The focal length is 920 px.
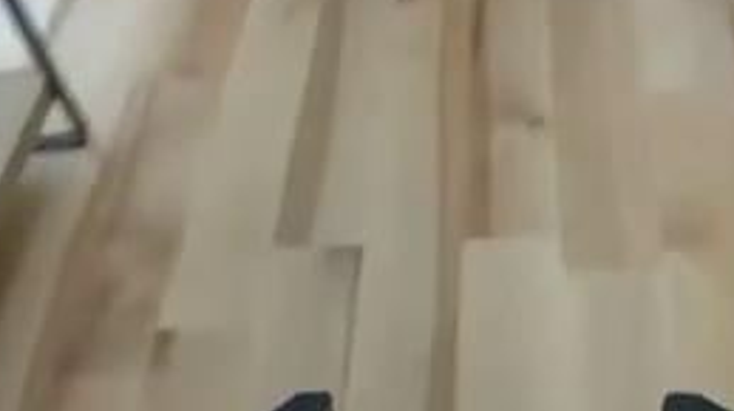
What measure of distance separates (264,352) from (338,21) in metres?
0.226

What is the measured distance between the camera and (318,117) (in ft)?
1.567

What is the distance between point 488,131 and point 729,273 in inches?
5.37

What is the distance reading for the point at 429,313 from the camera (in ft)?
1.249

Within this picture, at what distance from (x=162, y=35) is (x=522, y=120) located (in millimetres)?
228

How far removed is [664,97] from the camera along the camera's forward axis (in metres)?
0.443

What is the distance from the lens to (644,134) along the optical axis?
42.9 centimetres

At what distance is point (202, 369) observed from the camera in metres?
0.381

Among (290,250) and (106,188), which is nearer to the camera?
(290,250)

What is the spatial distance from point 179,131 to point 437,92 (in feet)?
0.446

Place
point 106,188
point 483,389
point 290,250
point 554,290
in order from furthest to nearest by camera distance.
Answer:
point 106,188, point 290,250, point 554,290, point 483,389

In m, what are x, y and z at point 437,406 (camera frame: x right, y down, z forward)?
(0.028, 0.078, 0.349)

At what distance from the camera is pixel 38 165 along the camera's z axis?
0.491 meters

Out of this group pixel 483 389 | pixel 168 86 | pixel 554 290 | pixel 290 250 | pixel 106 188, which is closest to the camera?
pixel 483 389

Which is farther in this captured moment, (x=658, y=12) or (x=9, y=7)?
(x=658, y=12)

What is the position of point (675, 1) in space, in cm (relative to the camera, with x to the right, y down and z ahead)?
(16.6, -10.9, 49.3)

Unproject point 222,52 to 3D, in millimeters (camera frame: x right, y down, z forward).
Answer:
(-81, -85, 530)

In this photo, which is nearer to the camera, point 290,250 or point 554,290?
point 554,290

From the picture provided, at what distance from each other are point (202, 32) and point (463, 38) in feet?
0.506

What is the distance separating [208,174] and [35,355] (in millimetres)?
120

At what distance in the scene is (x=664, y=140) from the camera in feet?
1.396

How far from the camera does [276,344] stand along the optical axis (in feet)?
1.259

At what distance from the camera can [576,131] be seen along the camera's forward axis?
43.9 centimetres
